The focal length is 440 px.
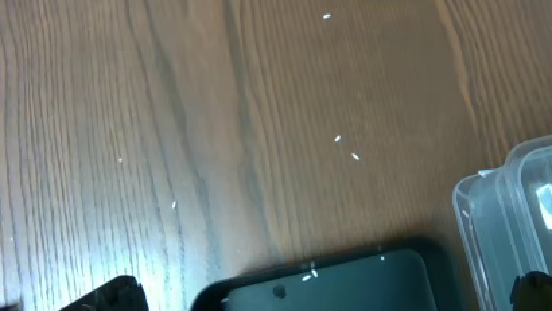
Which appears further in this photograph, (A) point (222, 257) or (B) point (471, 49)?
(B) point (471, 49)

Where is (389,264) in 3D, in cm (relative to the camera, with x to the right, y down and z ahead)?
(8.9, 8.5, 33.5)

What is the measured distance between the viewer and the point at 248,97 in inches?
14.48

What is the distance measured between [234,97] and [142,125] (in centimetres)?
7.8

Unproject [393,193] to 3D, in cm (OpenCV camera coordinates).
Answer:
(9.6, 3.1, 34.7)

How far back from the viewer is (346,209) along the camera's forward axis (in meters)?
0.346

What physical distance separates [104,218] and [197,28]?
17.2 centimetres

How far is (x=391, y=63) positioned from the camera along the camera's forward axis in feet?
1.209

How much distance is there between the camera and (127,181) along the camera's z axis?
1.176ft

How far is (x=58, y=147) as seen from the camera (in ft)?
1.201

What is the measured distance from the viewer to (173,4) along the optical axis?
387mm

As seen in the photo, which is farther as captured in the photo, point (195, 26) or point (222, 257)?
point (195, 26)

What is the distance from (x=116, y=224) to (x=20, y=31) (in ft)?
0.605

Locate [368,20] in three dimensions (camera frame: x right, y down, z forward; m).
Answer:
(0.082, -0.119, 0.377)

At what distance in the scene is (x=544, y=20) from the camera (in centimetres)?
37.1

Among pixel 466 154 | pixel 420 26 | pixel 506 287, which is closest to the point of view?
pixel 506 287

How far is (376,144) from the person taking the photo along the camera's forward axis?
1.166 feet

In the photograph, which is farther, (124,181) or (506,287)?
(124,181)

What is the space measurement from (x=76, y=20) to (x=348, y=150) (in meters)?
0.255

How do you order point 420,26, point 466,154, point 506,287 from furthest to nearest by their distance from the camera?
point 420,26, point 466,154, point 506,287

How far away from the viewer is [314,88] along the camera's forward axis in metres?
0.367

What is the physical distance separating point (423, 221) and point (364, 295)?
2.94 inches

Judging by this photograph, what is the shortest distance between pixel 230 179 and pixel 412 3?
224 millimetres
